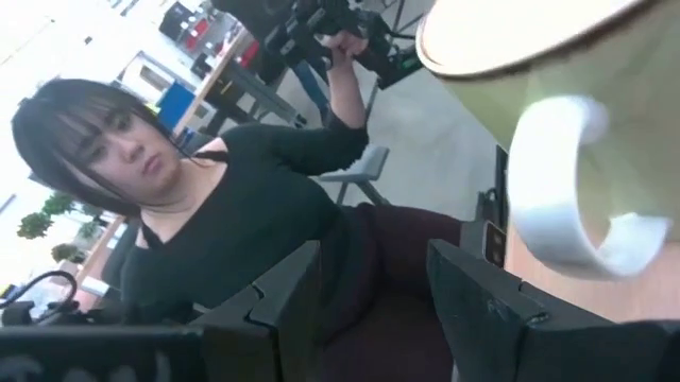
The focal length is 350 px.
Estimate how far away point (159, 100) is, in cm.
246.3
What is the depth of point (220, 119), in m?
3.279
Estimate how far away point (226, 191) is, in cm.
71.4
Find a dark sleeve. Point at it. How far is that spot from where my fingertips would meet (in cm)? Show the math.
Where the fingertips would meet: pixel (374, 251), depth ≈ 10.9 cm
Dark sleeve: pixel (317, 152), depth ≈ 78.8 cm
Ahead = object depth − fingertip depth = 78.8 − 10.9 = 67.9 cm
Right of the fingertips ≈ -6.6 cm
Down from the fingertips ≈ -11.1 cm
Distance = √(ahead² + right² + down²) = √(67.9² + (-6.6)² + (-11.1)²) = 69.1 cm
